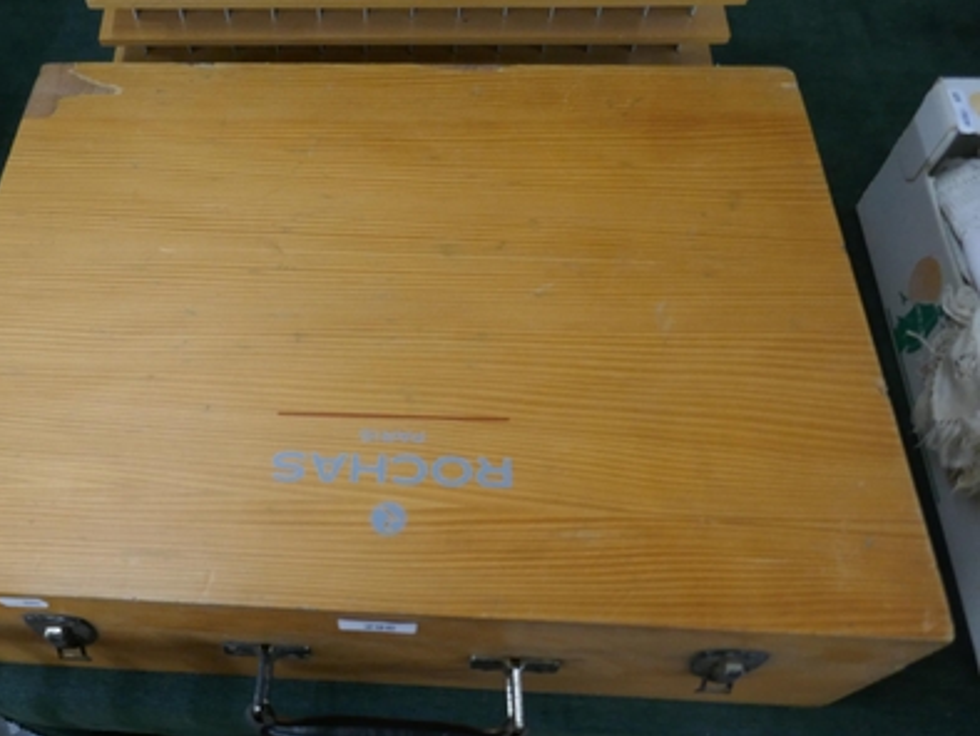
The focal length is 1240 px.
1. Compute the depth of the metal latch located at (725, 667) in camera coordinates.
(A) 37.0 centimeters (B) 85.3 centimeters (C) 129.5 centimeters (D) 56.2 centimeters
D
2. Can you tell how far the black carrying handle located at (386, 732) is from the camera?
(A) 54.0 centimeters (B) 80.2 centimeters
A
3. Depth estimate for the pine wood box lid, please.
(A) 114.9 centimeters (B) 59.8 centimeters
B
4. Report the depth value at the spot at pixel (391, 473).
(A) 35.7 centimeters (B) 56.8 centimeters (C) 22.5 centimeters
B
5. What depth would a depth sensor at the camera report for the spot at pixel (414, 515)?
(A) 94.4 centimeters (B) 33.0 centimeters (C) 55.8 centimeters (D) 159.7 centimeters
C
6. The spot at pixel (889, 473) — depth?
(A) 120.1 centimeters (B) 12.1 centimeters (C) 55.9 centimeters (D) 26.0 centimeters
C
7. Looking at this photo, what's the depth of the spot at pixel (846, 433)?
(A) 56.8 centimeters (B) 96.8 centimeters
A
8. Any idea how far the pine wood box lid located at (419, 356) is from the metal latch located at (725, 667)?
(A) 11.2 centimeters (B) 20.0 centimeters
B
